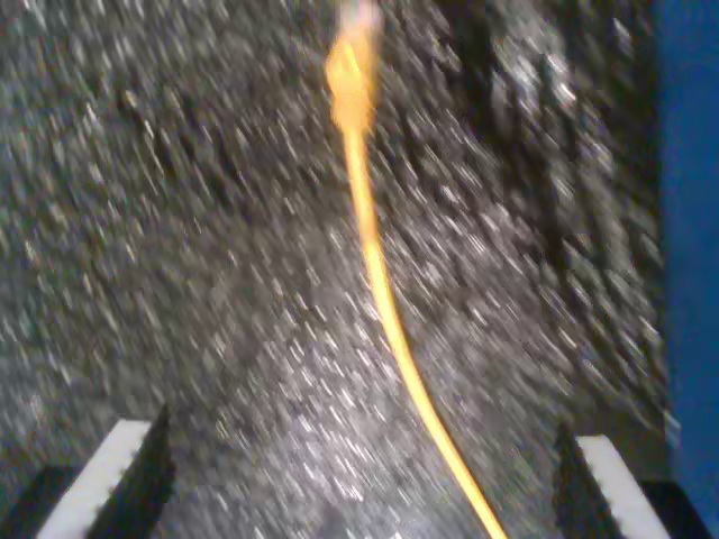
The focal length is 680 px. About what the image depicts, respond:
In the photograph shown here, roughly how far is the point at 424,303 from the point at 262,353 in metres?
0.06

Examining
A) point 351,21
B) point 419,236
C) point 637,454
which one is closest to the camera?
point 351,21

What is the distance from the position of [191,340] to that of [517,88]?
0.15m

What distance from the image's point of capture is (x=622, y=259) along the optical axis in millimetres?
261

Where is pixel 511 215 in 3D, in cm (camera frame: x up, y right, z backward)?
(1.9, 5.2, -24.9)

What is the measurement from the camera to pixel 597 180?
0.25 metres

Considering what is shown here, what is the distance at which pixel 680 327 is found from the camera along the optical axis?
274 mm

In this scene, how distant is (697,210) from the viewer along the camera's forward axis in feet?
0.84

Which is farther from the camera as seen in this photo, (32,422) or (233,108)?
(32,422)

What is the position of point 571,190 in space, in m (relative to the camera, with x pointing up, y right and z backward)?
(0.028, 0.074, -0.248)

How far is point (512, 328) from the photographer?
0.27m

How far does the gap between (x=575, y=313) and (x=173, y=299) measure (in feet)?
0.50

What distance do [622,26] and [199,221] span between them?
0.16 m

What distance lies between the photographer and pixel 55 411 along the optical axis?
0.857 ft

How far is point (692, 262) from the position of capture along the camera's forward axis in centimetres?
26.3

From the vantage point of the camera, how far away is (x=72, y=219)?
0.23 metres

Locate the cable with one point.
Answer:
(376,282)

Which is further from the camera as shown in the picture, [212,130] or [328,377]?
[328,377]
